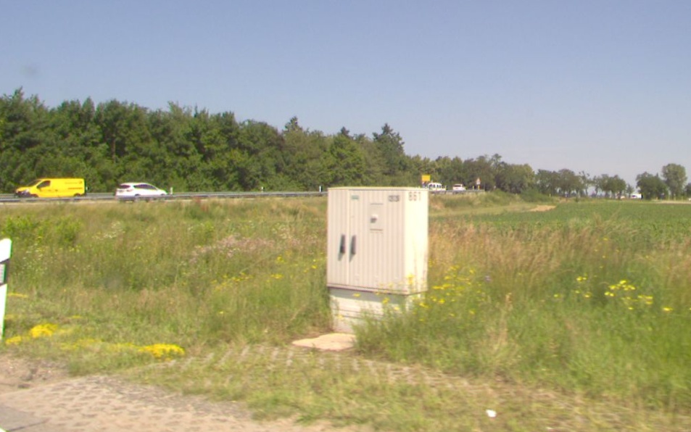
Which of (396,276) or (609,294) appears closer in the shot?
(609,294)

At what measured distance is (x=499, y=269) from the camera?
7893mm

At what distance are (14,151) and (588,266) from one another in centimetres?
7149

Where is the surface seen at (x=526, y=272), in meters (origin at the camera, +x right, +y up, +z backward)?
(2.08, -0.63, -7.99)

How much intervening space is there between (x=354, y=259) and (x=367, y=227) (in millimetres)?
399

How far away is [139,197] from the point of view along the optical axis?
62.1 meters

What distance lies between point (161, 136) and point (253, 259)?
3033 inches

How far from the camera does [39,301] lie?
1056 centimetres

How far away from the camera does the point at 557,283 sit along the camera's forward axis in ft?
25.6

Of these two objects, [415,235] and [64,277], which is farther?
[64,277]

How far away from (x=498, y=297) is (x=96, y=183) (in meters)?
72.5

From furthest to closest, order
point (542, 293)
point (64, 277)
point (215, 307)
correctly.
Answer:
point (64, 277) → point (215, 307) → point (542, 293)

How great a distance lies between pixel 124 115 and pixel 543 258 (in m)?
79.0

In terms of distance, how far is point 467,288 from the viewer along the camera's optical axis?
24.0 feet

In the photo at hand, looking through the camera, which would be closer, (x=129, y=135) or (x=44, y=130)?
(x=44, y=130)

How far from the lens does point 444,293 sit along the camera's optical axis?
7178 millimetres

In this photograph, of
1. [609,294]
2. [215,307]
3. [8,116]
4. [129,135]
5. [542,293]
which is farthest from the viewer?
[129,135]

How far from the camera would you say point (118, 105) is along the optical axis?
81.7 metres

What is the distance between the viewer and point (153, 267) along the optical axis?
13.2 m

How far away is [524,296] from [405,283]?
125 cm

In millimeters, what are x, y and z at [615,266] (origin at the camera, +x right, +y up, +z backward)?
(2897, -533, -7324)

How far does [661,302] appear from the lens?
23.1ft

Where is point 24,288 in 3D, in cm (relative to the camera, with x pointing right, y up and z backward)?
(-470, -102, -1175)
